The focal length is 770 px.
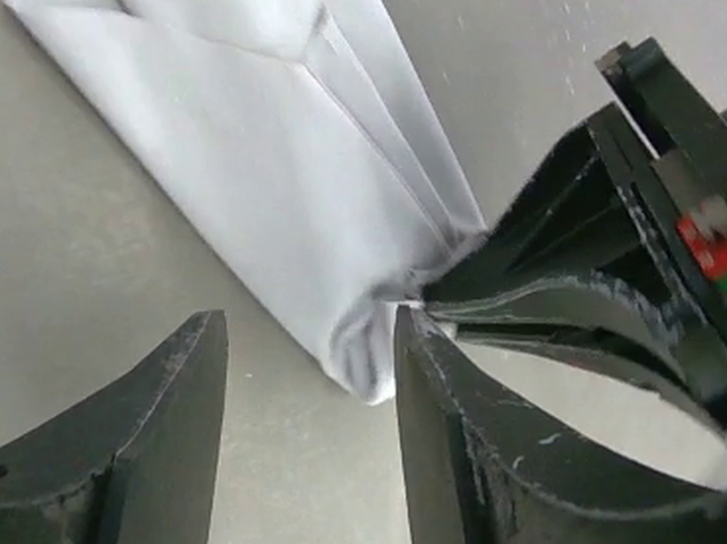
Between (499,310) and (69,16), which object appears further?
(499,310)

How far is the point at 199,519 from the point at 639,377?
0.422 feet

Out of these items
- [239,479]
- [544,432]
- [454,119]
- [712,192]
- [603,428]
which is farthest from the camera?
[603,428]

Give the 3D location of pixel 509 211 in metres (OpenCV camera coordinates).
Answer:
(0.045, -0.019, 0.244)

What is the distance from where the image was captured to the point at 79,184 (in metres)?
0.197

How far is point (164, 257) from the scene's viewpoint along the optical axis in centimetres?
21.1

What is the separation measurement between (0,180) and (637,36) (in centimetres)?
29.3

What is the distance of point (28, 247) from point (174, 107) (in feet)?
0.188

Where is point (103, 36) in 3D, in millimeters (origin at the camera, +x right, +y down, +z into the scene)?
(-71, -64, 202)

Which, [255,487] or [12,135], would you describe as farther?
[255,487]

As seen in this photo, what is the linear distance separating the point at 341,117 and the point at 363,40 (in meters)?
0.029

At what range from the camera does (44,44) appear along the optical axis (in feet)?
0.630

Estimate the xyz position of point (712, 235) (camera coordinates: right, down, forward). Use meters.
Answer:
(0.066, -0.007, 0.151)

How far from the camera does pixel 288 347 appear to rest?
0.774 ft

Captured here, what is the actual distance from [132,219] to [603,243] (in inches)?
4.93

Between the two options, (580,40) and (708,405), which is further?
(580,40)

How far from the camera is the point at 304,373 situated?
239mm

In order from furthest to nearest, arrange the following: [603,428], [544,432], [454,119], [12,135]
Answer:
[603,428] → [454,119] → [12,135] → [544,432]

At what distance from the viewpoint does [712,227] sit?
151 mm

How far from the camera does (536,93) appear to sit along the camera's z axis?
0.314 m

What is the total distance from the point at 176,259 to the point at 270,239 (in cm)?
3.2

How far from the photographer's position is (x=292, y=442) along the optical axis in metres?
0.236

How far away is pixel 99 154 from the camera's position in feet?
0.658
